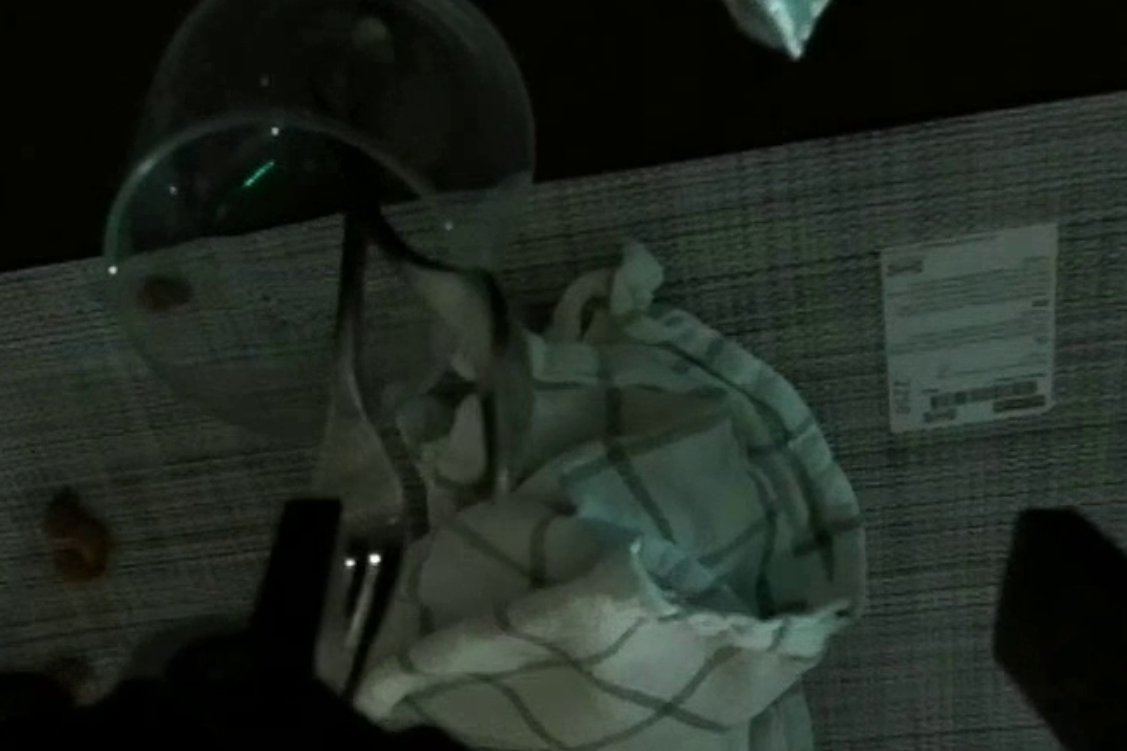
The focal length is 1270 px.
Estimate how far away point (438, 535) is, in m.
0.361
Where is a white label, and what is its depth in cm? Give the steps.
Pixel: (965, 284)
Opposite edges: (885, 333), (1052, 323)
Apparent size = √((1052 - 885)² + (333 - 323)²) = 167 px
Physical size ≈ 4.4 cm
Distance from the camera = focal length · physical size / apparent size = 1270 · 4.4 / 167 = 33.5 cm
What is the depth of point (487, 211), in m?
0.332
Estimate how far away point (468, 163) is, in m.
0.326
